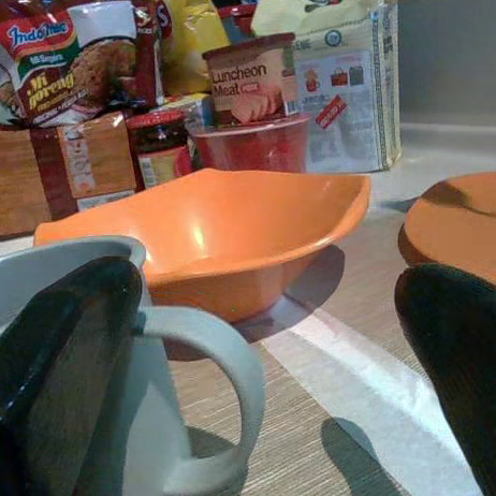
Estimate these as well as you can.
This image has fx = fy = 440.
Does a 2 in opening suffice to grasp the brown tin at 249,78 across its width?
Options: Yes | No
No
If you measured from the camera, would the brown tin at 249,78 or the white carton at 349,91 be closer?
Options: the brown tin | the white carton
the brown tin
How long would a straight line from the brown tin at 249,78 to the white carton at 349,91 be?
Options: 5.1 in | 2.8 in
5.1 in
